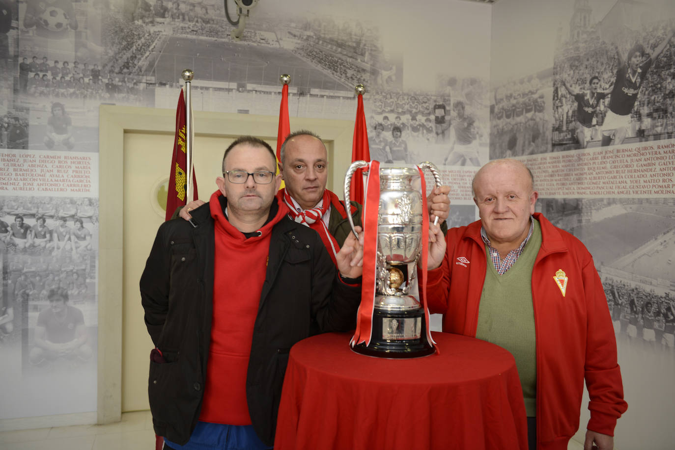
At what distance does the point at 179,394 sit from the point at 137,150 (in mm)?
2618

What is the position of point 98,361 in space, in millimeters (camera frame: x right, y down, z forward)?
(-1764, 1006, 3684)

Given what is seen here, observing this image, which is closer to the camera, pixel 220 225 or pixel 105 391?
pixel 220 225

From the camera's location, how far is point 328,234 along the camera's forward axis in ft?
7.75

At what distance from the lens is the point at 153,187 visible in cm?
392

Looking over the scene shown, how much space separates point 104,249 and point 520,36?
375 centimetres

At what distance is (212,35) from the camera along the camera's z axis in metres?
3.84

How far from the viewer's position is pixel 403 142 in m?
4.33

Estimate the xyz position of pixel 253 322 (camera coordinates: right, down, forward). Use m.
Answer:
(-0.30, 0.35, 1.80)

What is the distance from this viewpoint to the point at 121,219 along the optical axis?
369 centimetres

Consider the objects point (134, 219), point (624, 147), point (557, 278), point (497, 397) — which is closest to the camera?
point (497, 397)

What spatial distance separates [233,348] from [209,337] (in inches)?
3.9

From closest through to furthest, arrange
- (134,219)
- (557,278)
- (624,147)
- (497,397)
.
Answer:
(497,397), (557,278), (624,147), (134,219)

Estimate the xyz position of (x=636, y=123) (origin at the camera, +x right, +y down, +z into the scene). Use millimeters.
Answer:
(1887, -641, 3152)

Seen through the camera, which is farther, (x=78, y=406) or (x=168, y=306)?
(x=78, y=406)

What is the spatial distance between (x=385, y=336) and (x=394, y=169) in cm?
53

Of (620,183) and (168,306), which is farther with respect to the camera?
(620,183)

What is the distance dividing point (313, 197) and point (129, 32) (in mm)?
2302

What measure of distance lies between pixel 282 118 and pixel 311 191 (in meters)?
1.19

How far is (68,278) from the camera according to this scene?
12.0 ft

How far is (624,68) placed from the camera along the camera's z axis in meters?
3.25

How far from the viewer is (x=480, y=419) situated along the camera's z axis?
1.30 metres

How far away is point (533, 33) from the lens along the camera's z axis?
4078 mm
